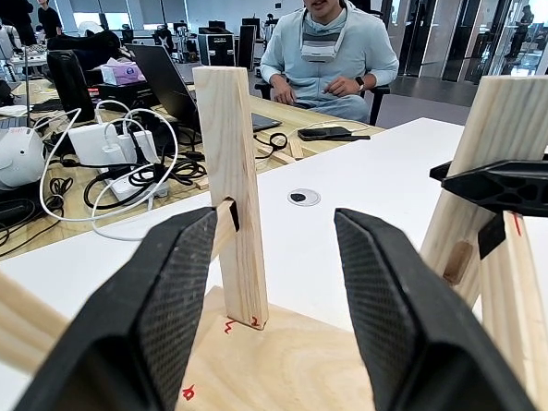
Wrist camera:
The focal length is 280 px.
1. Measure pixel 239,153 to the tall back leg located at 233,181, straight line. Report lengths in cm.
1.9 cm
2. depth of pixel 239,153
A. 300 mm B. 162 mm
B
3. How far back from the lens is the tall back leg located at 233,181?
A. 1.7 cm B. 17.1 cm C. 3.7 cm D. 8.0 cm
B
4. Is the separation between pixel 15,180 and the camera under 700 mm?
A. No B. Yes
B
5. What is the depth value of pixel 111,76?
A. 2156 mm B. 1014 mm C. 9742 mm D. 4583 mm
B
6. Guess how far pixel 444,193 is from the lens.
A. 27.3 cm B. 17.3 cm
B
